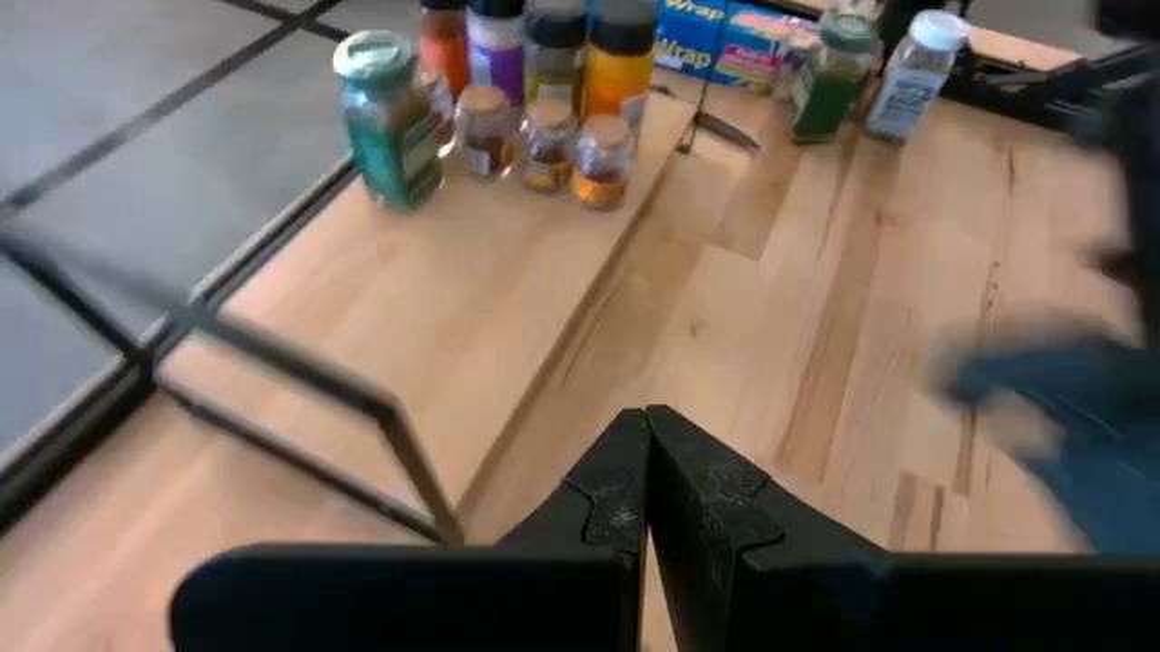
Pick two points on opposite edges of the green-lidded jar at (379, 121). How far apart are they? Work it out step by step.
Physical size ≈ 5.5 cm
Endpoints: (348, 130), (433, 108)
Size in the image = √((433 − 348)² + (130 − 108)²) = 88 px
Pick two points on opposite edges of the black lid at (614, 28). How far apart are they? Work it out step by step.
Physical size ≈ 4.1 cm
Endpoints: (591, 28), (655, 28)
Size in the image = 655 − 591 = 64 px
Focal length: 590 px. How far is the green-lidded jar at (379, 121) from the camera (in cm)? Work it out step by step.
Distance from the camera = focal length × physical size / size in the image = 590 × 5.5 / 88 = 36.9 cm
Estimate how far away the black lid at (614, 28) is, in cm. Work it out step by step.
Distance from the camera = focal length × physical size / size in the image = 590 × 4.1 / 64 = 37.8 cm
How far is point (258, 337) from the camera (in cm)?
19.8
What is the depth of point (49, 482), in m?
0.33
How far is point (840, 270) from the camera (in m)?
0.47
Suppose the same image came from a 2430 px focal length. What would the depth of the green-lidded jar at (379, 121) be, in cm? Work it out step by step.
Distance from the camera = focal length × physical size / size in the image = 2430 × 5.5 / 88 = 151.9 cm
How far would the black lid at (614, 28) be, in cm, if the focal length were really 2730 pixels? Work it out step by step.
Distance from the camera = focal length × physical size / size in the image = 2730 × 4.1 / 64 = 174.9 cm
